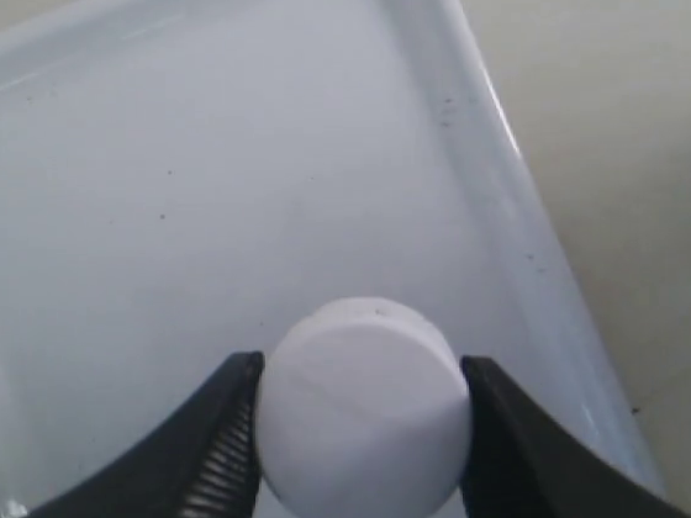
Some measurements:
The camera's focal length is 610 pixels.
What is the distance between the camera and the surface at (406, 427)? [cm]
8.9 cm
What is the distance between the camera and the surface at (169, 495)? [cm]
7.3 cm
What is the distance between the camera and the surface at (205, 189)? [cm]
19.6 cm
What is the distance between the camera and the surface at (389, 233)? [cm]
19.6 cm
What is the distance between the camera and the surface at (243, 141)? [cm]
19.6 cm
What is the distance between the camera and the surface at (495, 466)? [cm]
9.5 cm
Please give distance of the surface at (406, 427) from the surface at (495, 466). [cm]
1.8 cm
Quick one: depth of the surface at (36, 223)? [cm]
19.6 cm
